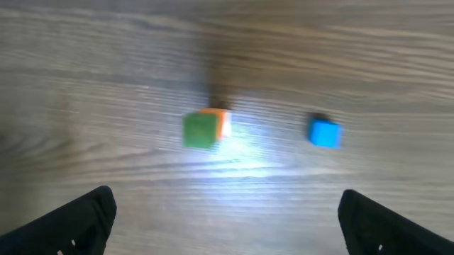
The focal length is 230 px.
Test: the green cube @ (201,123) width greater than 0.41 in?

Yes.

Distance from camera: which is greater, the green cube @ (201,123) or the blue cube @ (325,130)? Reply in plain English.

Seen from the camera, of the green cube @ (201,123) and the blue cube @ (325,130) the further one is the blue cube.

